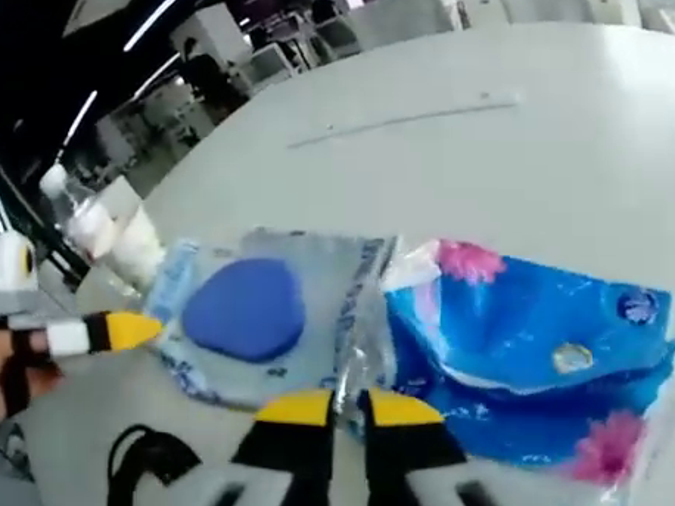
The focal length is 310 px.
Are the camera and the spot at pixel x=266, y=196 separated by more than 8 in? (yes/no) Yes
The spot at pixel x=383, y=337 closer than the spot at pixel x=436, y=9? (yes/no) Yes
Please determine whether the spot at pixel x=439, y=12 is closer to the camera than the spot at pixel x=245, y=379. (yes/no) No
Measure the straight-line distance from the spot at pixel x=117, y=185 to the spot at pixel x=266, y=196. About 72.3 in
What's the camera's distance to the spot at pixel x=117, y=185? About 61.0 in
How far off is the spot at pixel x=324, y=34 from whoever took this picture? About 84.1 in
